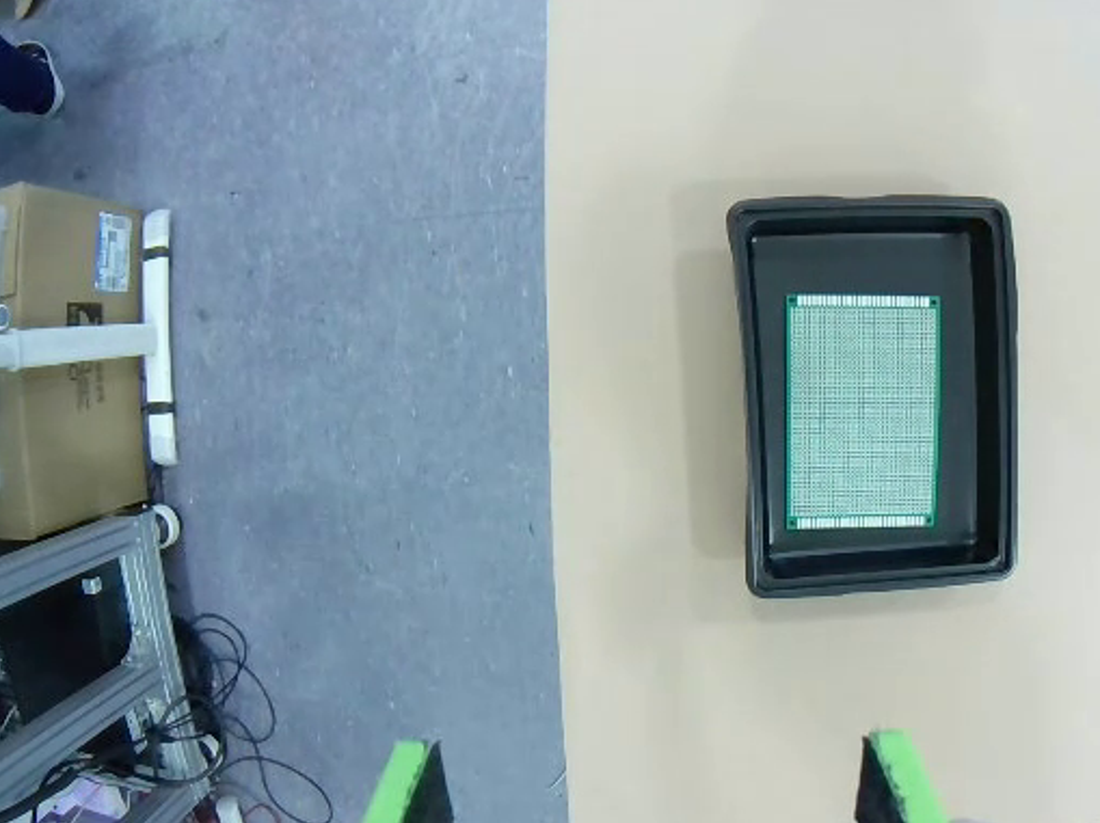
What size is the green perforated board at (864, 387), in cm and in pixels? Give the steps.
Physical size ≈ 11.9 cm
Opposite edges: (864, 297), (864, 528)
Apparent size = 528 − 297 = 231 px
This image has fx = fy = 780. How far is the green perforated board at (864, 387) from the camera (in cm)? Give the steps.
Distance = focal length × physical size / apparent size = 780 × 11.9 / 231 = 40.2 cm
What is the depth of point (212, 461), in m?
1.33
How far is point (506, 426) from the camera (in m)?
1.28
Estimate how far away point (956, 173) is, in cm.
35.6
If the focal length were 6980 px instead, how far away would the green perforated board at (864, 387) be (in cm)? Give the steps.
Distance = focal length × physical size / apparent size = 6980 × 11.9 / 231 = 359.6 cm
